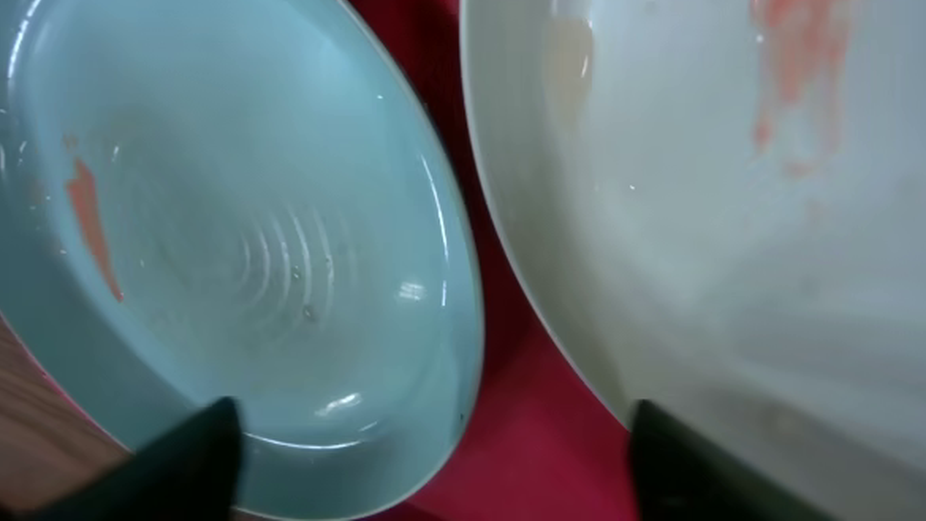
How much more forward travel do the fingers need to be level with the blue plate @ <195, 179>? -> 2.8 in
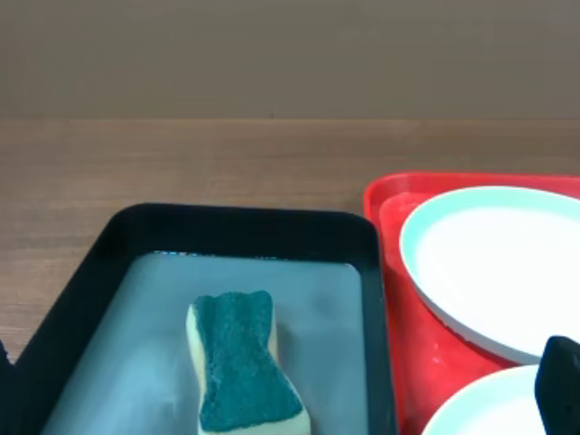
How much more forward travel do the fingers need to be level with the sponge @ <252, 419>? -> 3.9 in
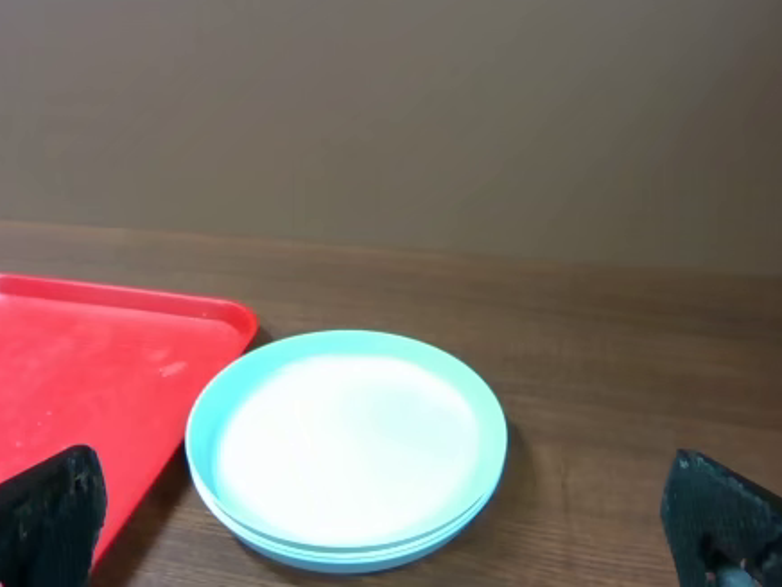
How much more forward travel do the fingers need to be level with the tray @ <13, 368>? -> 10.6 in
